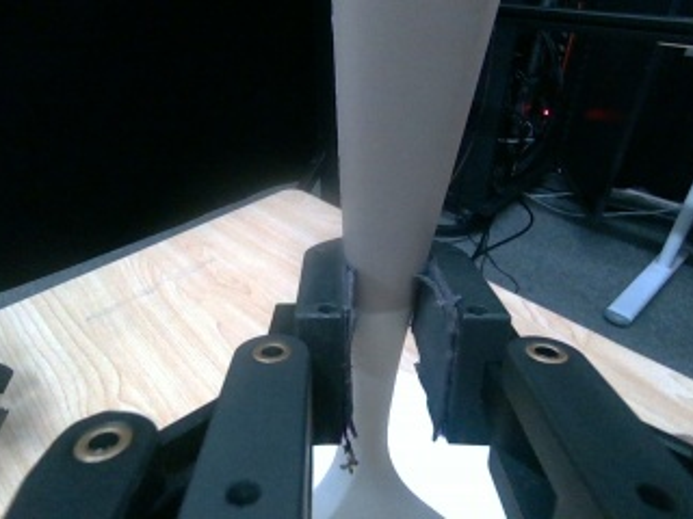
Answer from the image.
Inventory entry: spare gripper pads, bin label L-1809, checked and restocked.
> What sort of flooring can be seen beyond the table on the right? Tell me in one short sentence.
The floor there looks like grey carpet.
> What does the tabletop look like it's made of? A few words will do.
Light wood or wood-effect laminate
> So how far away from us is the spot at (674, 243) in this picture? Tell me briefly.
Approximately 4.7 feet.
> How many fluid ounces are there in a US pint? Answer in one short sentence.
A US pint holds 16 US fluid ounces.
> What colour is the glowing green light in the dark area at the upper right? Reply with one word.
Red
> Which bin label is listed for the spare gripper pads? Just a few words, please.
Bin label L-1809
